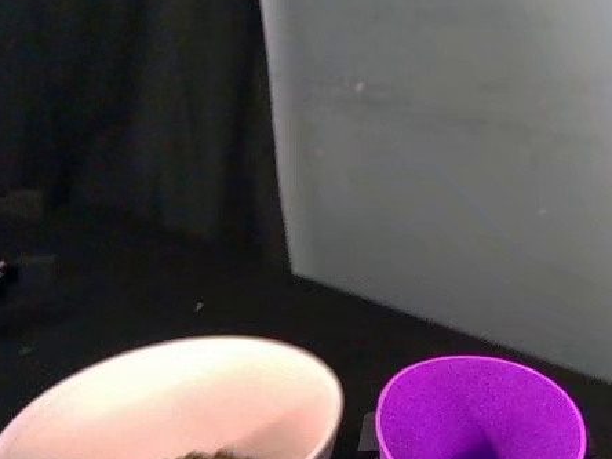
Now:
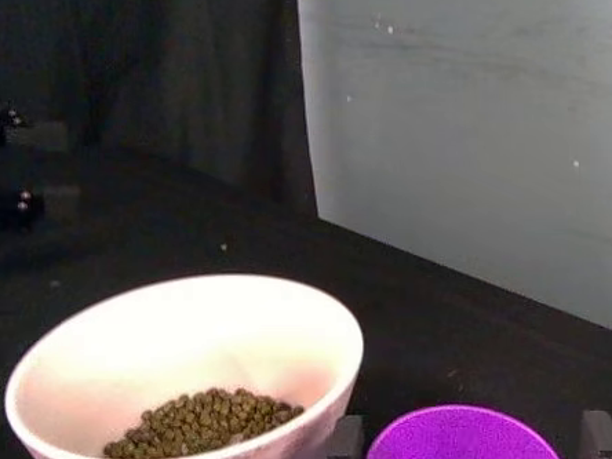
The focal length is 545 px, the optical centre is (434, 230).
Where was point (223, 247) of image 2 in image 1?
[199, 307]
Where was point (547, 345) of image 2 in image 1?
hidden
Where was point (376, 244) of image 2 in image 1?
[352, 297]
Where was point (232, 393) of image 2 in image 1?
[211, 456]
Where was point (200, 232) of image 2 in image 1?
[174, 291]
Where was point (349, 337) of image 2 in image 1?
[329, 394]
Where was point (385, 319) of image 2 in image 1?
[363, 372]
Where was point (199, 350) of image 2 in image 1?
[177, 415]
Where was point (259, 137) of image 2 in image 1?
[232, 192]
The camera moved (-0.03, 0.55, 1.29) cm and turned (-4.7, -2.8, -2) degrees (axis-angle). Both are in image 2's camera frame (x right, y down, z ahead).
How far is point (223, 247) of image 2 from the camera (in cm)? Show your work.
Match in image 1: (199, 307)
Lens distortion: small
Without the rotation = (199, 307) rotated by (4.7, 2.8, 2) degrees = (230, 253)
Parallax in x = 230 - 223 = 7 px, too small to triangulate
Depth by eye ≈ 50.0 cm
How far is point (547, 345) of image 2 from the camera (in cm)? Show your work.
Match in image 1: hidden, so can't triangulate
Depth by eye ≈ 38.2 cm
